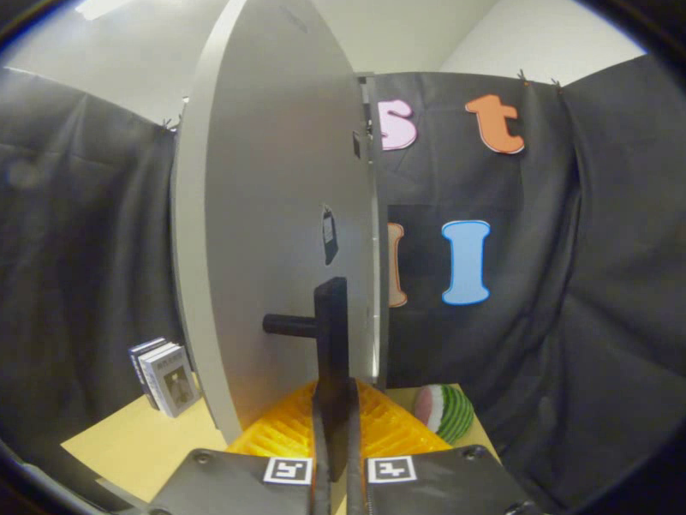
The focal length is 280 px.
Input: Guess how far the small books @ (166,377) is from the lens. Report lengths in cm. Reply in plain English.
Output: The camera is separated from the small books @ (166,377) by 62.0 cm.
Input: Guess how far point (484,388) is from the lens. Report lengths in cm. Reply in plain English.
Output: The camera is separated from point (484,388) by 75.9 cm.
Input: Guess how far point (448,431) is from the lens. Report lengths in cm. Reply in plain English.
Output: The camera is separated from point (448,431) by 50.4 cm.
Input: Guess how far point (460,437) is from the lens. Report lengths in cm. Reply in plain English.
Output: The camera is separated from point (460,437) by 51.1 cm.
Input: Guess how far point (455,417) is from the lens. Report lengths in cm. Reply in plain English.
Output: The camera is separated from point (455,417) by 52.6 cm.
